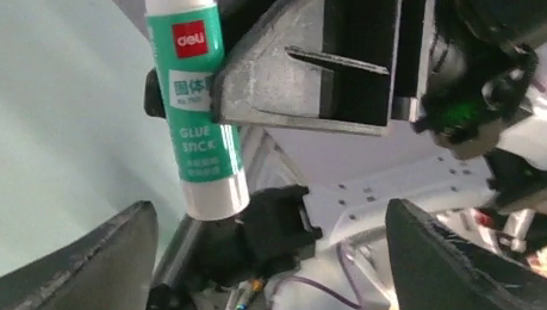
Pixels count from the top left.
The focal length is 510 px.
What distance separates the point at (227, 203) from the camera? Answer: 14.9 centimeters
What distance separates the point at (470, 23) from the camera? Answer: 25.3 centimeters
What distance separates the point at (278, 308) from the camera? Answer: 66.8 centimeters
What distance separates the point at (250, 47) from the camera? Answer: 14.4 centimeters
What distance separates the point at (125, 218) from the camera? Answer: 12.7 centimeters
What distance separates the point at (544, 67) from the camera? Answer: 71.2 centimeters
